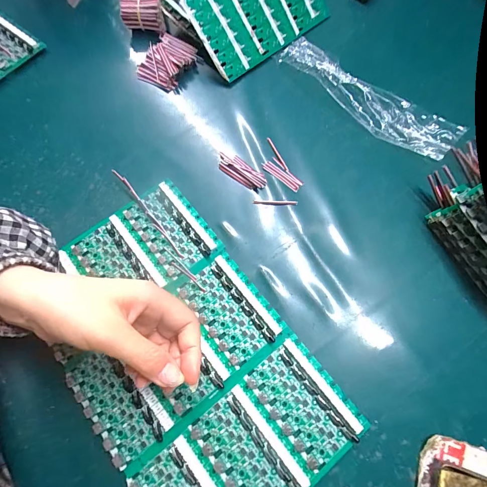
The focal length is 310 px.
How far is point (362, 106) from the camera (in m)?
0.361
